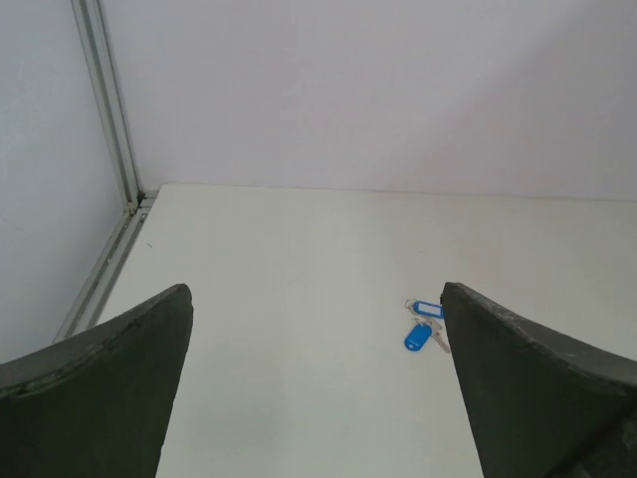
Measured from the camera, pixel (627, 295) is 63.2 cm away.
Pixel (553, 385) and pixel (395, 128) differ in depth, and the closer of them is pixel (553, 385).
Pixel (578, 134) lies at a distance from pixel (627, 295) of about 29.7 cm.
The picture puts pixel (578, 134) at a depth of 75.6 cm.
